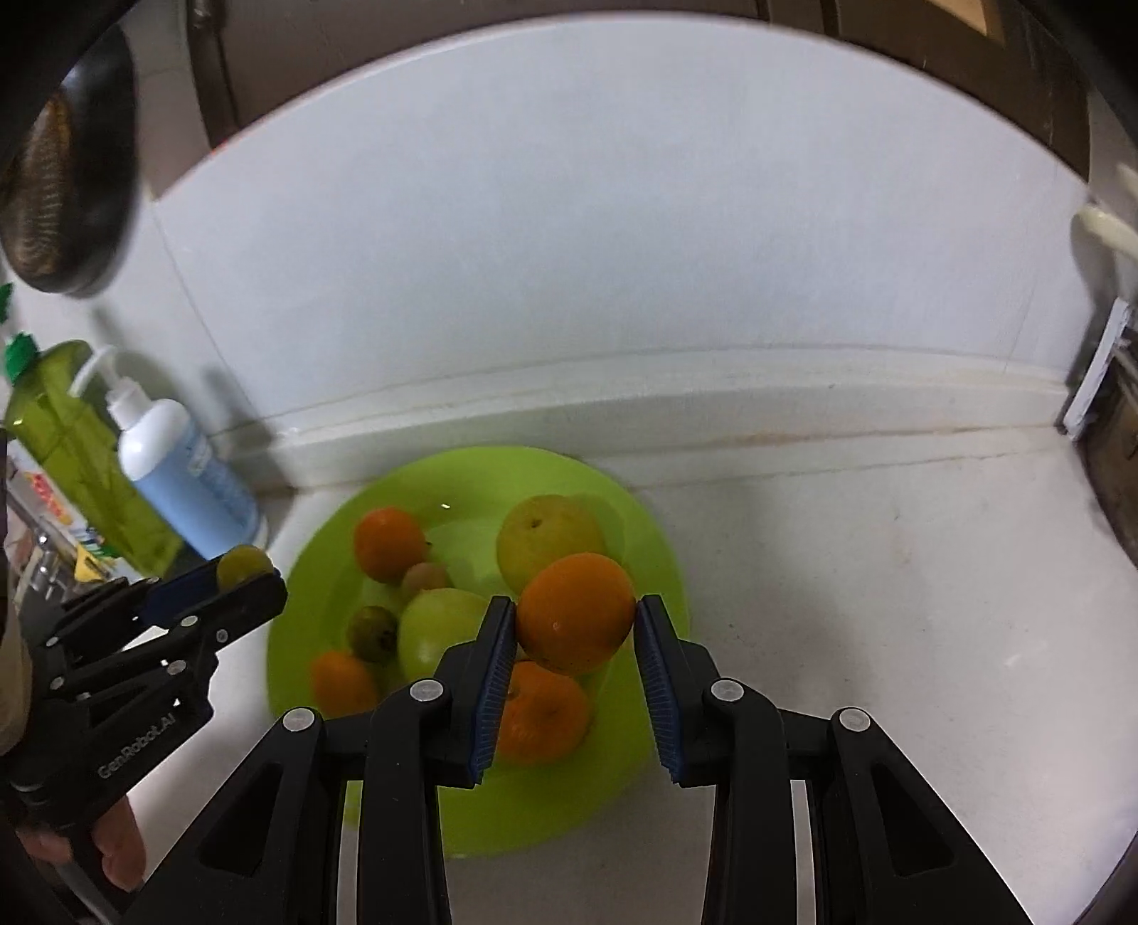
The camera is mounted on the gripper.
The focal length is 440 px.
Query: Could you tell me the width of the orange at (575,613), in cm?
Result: 3.0
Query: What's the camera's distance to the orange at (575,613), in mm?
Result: 108
